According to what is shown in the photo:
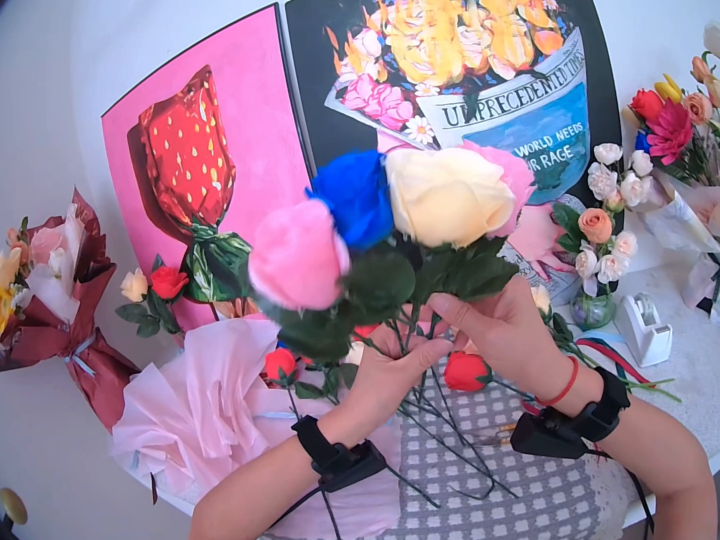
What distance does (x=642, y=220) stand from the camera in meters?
0.296

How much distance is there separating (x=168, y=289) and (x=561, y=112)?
686mm

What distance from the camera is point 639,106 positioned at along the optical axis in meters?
0.246

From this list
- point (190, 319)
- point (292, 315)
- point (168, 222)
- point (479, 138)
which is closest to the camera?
point (292, 315)

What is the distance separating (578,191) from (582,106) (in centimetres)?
12.7

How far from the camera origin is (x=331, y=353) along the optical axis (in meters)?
0.210

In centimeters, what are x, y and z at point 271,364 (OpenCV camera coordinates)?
(-13.4, 14.0, 43.3)

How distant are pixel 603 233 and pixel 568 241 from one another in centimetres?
5.5

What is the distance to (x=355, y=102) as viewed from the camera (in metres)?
0.374

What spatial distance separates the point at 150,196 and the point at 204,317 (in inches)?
10.28

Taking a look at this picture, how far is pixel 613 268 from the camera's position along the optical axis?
0.296m

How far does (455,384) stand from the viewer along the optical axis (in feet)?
1.148

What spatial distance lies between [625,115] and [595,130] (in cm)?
9.6

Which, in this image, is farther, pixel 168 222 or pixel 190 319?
pixel 190 319

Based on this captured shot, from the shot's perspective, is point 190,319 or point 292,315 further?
point 190,319

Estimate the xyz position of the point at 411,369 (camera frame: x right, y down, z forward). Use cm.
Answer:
(3.9, 7.8, 23.1)

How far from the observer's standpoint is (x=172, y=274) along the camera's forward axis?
19.13 inches

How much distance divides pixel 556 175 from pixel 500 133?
0.101 m

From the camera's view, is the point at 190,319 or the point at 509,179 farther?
the point at 190,319

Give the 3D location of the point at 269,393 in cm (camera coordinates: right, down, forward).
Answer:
(-13.8, 18.1, 42.2)

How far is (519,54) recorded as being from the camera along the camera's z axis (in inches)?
11.59

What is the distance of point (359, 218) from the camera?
150 mm

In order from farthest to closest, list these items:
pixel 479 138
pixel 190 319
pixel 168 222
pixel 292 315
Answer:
pixel 190 319
pixel 168 222
pixel 479 138
pixel 292 315
